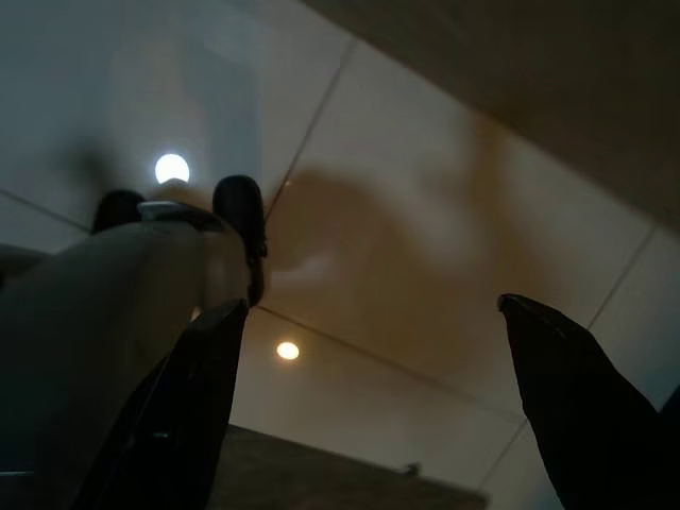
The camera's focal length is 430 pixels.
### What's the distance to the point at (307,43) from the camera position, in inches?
21.7

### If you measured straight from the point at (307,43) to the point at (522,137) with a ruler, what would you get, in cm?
32.0

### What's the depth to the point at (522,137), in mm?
603

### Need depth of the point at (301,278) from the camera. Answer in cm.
62.6

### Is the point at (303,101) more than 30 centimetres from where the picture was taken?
yes

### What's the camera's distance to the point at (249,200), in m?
0.586

